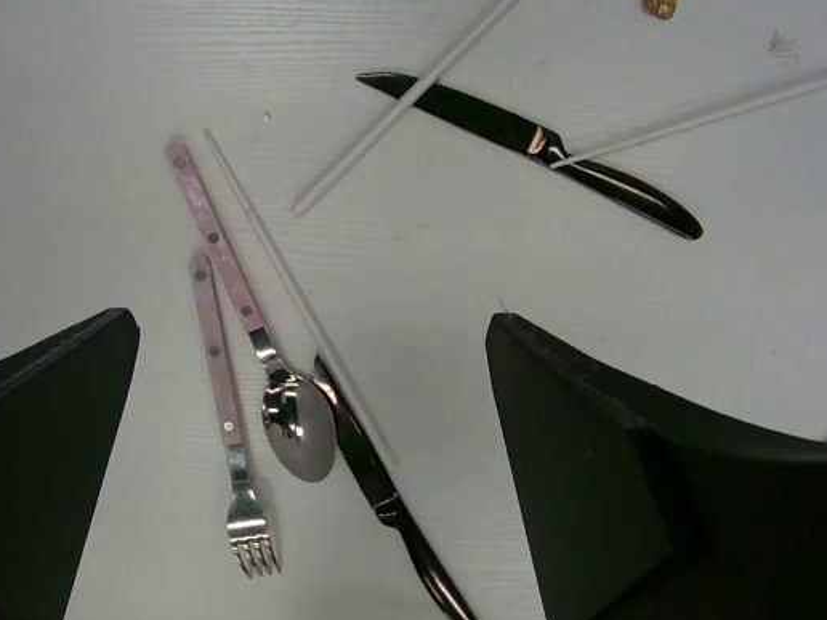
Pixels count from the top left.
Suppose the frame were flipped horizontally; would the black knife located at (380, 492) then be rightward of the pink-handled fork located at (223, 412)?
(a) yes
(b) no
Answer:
(b)
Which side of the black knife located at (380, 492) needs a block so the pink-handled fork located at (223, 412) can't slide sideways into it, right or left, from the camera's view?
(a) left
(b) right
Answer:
(a)
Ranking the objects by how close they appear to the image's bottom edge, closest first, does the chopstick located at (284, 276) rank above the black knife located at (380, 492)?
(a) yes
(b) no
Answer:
(b)
